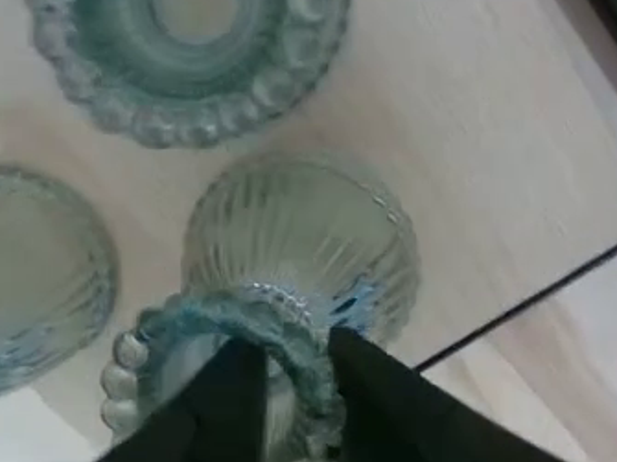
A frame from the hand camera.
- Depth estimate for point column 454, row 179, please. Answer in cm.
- 18.0 cm
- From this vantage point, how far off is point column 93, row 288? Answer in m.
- 0.181 m
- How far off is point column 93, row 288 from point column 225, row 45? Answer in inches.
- 3.3 in
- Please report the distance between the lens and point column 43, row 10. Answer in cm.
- 15.5 cm
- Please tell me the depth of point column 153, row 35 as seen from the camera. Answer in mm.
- 163 mm
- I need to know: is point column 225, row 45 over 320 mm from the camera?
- no
